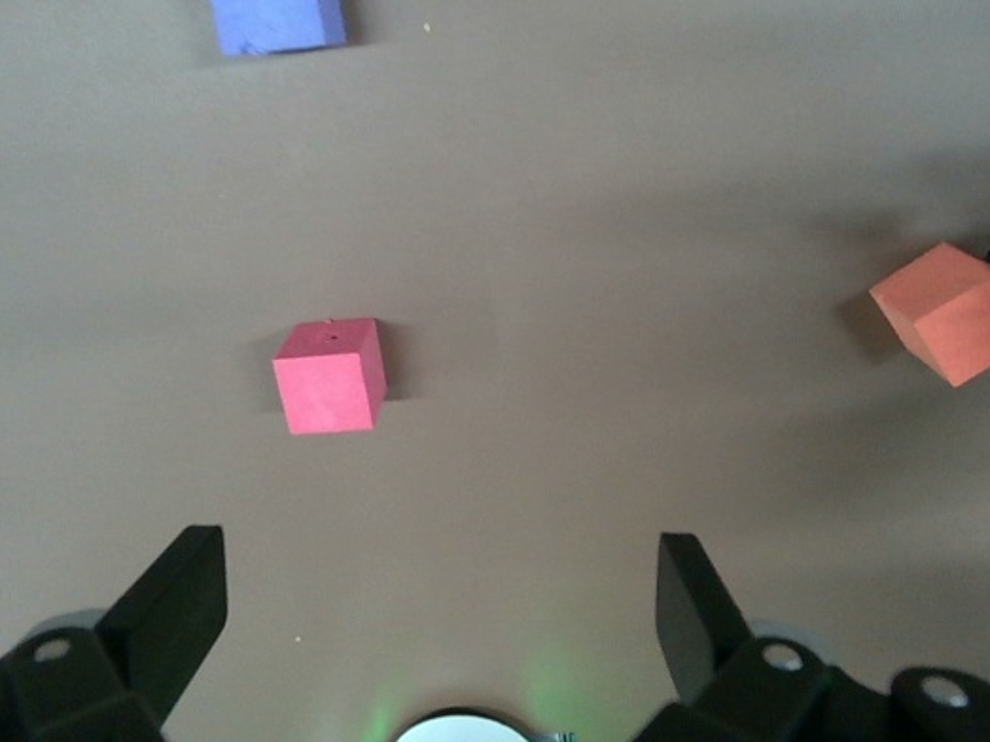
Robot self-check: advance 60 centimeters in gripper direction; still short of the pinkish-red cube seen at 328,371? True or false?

false

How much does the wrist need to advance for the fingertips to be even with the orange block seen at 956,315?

11.9 inches

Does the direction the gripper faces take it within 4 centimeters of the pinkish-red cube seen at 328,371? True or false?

false

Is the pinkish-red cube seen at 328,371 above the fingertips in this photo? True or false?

true

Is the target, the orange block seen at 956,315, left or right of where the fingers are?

right

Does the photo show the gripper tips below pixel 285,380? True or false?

true

